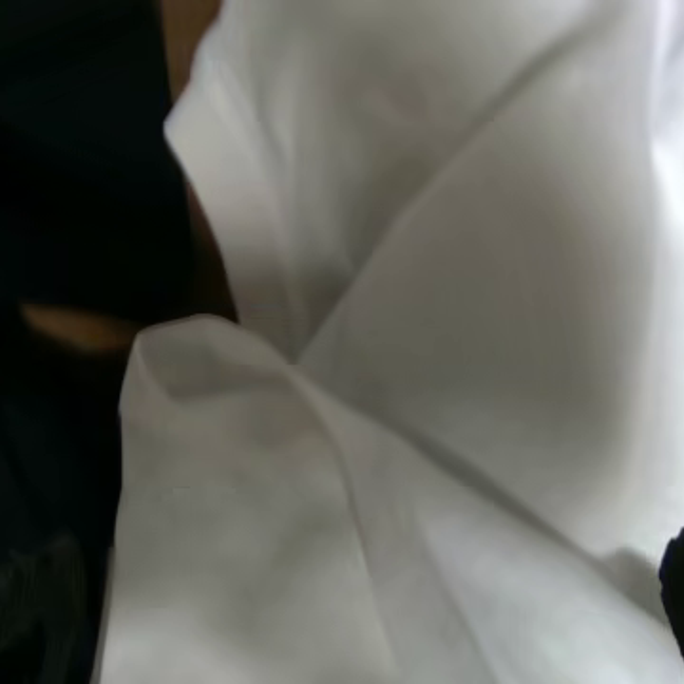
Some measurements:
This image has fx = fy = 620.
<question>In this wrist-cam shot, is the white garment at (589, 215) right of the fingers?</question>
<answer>Yes</answer>
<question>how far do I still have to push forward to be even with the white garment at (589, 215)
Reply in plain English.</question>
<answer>The along-axis distance from the fingertips to the white garment at (589, 215) works out to 11.0 centimetres.</answer>
